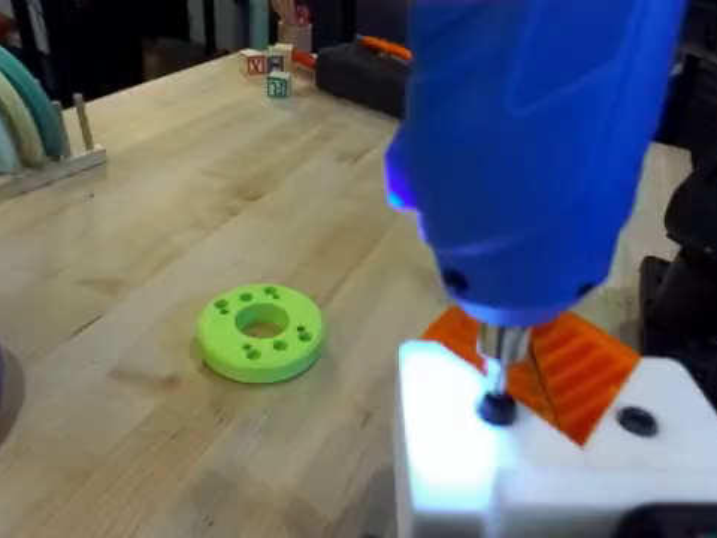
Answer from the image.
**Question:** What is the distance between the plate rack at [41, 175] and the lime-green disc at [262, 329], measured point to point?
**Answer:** ~304 millimeters

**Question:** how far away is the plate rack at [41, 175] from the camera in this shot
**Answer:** ~540 millimeters

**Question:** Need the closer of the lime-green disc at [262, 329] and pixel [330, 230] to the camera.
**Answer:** the lime-green disc at [262, 329]

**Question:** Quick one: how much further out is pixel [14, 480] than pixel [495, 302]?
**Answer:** ~162 millimeters

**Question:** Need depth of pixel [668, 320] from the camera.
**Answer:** ~437 millimeters

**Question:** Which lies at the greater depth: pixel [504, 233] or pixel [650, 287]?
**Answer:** pixel [650, 287]

